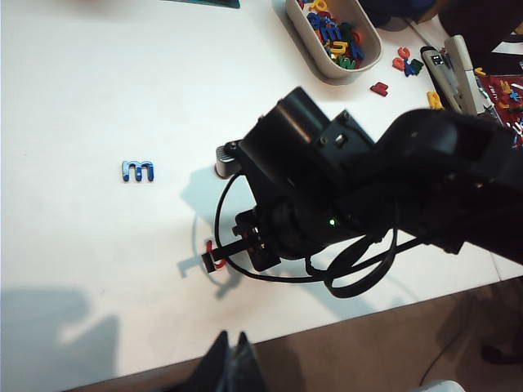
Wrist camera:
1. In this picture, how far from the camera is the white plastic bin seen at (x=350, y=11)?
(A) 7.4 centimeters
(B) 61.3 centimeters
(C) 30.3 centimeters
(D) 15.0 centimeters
(B) 61.3 centimeters
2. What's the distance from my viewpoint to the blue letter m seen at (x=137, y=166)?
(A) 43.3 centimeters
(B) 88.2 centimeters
(A) 43.3 centimeters
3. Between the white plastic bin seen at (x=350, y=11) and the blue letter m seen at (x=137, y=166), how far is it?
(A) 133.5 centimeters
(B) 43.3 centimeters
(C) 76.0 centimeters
(B) 43.3 centimeters
